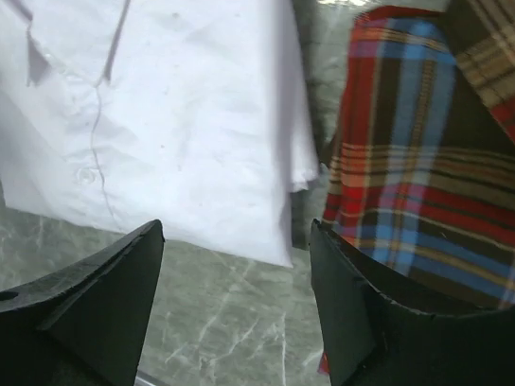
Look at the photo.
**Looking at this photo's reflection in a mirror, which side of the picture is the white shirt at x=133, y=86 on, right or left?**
Right.

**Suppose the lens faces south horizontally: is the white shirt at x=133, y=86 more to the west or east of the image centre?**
East.

